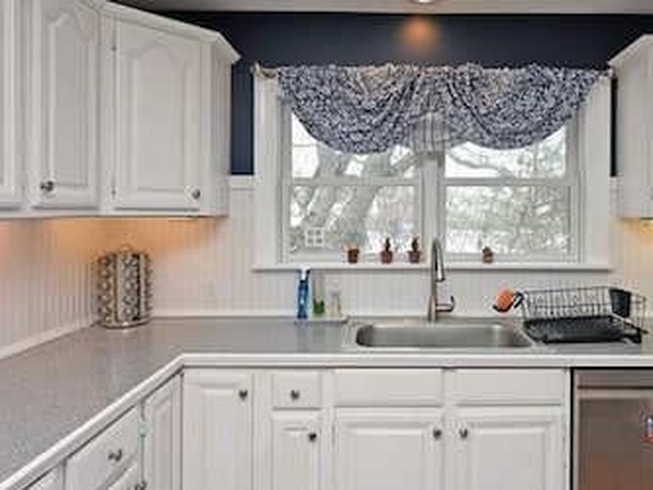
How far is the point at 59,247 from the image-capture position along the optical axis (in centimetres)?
244

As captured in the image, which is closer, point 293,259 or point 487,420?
point 487,420

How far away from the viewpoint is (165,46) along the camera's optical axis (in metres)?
2.27

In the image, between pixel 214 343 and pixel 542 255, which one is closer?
pixel 214 343

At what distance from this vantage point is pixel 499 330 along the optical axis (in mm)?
2449

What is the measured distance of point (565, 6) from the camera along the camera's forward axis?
2.42m

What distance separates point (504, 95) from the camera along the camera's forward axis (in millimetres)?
2471

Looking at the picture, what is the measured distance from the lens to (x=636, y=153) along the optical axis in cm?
232

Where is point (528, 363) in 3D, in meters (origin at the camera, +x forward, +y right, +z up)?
(1.99, 0.75, -0.44)

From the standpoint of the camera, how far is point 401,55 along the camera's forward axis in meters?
2.61

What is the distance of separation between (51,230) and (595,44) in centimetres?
258

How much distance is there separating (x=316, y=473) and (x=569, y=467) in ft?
3.09

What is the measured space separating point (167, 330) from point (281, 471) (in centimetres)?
78

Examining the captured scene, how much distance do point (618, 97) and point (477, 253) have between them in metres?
1.02

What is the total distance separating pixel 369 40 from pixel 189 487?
6.75 ft

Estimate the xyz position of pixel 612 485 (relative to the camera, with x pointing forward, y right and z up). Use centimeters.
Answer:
(199, 107, -89)

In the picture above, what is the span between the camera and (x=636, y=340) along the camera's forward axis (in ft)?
6.94

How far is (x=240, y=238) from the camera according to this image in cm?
275

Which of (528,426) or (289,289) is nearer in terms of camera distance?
(528,426)

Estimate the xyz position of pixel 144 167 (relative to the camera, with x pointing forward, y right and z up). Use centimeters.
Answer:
(226, -71, 31)

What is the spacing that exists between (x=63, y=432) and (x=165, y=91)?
136 centimetres
